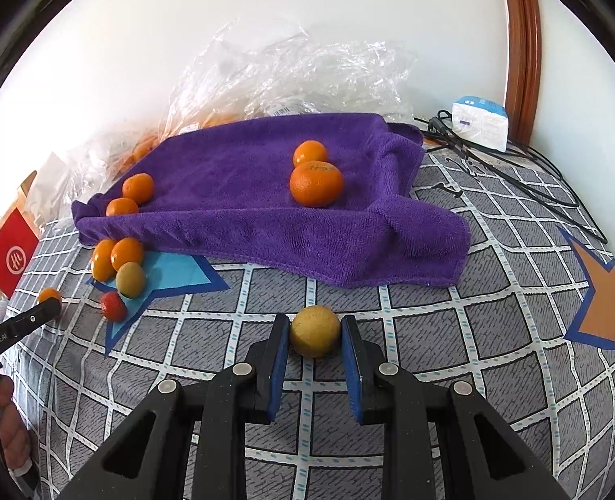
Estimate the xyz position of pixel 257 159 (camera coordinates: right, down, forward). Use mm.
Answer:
(-59, -106, 274)

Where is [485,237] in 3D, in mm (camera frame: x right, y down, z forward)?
(124, -10, 141)

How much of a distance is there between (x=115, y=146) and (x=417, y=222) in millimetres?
505

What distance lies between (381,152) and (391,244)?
0.306 feet

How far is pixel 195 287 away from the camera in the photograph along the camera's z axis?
160 millimetres

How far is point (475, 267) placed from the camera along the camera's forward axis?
0.133m

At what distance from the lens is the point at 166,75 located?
0.359 metres

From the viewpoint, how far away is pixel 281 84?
1.109 feet

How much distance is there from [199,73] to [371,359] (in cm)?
48.5

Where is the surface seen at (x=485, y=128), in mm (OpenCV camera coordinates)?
(251, -177, 254)

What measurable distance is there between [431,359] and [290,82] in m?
0.407

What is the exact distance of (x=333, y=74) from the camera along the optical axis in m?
0.313

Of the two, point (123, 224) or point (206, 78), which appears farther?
point (206, 78)

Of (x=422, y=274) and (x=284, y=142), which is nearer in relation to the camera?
(x=422, y=274)

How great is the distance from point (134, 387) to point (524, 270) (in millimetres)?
268

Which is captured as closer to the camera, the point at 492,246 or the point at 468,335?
the point at 468,335

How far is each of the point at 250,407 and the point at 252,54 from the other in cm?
47.2

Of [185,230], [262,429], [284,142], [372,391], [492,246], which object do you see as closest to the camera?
[372,391]

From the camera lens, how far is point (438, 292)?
130 millimetres

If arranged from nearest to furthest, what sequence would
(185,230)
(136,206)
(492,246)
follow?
(492,246), (185,230), (136,206)

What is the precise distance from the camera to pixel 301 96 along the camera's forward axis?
0.316 metres

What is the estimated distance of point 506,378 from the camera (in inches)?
3.23

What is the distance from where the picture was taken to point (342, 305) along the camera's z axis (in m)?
0.135
